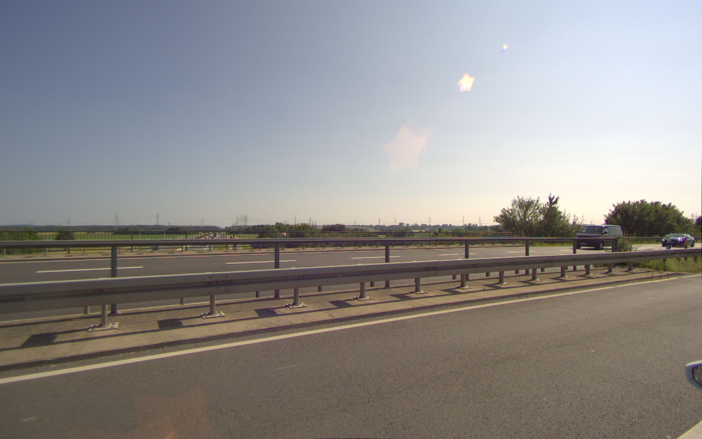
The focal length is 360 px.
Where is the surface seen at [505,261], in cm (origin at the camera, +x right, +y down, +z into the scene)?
(355, 87, 841)

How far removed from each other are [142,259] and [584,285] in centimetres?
1558

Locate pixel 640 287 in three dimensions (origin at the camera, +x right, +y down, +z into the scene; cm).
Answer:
(693, 152, 870)

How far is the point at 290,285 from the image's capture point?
5598 millimetres

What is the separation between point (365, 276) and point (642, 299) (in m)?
5.81

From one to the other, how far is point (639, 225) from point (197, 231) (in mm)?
59374

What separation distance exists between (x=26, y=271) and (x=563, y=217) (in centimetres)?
4478

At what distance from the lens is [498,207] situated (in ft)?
134

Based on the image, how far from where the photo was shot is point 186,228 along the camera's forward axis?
63.1 ft

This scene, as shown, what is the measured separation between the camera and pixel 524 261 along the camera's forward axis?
8670 millimetres

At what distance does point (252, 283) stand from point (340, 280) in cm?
148

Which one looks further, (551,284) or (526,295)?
(551,284)

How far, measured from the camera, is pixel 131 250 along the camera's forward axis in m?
17.2

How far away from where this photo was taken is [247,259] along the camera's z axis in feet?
49.8

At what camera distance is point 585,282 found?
920 centimetres

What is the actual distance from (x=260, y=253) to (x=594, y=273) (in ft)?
46.1

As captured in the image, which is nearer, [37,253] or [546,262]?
[546,262]

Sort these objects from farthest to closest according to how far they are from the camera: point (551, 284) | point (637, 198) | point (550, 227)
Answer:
point (637, 198) > point (550, 227) > point (551, 284)

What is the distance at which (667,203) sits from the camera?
198ft

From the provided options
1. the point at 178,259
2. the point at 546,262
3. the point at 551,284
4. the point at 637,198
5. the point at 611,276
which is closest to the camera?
the point at 551,284

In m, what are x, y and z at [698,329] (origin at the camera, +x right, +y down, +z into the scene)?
(5.04, 1.51, 5.26)

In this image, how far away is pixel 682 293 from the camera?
26.1ft

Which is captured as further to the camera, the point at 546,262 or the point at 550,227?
the point at 550,227
